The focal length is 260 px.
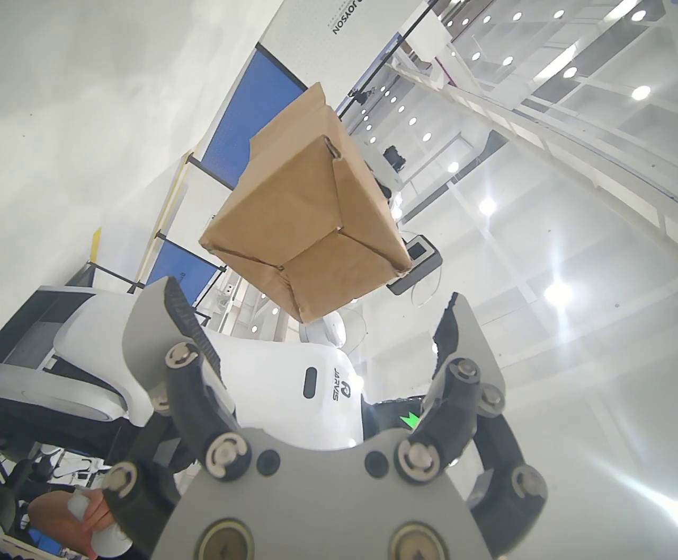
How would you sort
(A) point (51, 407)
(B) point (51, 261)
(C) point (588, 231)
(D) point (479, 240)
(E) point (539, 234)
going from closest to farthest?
(B) point (51, 261), (A) point (51, 407), (C) point (588, 231), (E) point (539, 234), (D) point (479, 240)

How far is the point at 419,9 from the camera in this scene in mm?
2071

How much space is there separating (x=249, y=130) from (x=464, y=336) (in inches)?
134.88

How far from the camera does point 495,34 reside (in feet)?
14.867

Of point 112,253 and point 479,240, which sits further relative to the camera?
point 479,240

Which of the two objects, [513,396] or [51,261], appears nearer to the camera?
[51,261]

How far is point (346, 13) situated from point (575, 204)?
4.089 metres

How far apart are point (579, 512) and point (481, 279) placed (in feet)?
11.126

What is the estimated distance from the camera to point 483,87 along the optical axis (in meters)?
4.704

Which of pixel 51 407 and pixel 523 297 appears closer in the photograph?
pixel 51 407

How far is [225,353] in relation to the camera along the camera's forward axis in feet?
1.746

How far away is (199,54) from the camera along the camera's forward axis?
12.11 inches

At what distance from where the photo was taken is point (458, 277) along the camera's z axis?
184.02 inches

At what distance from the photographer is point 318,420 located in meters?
0.486

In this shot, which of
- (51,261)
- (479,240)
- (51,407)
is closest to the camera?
(51,261)

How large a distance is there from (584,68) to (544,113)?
2.842ft

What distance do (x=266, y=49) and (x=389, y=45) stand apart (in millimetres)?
1156

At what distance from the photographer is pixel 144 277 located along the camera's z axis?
14.183 ft

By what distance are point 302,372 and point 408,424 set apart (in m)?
0.302

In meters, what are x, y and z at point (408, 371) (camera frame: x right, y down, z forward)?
(1.572, 1.607, 4.679)

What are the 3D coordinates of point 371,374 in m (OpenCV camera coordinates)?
(0.980, 1.870, 5.272)

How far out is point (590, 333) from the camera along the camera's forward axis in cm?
317.3

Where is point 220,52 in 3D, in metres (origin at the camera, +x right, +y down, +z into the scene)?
(-0.159, -0.358, 0.369)
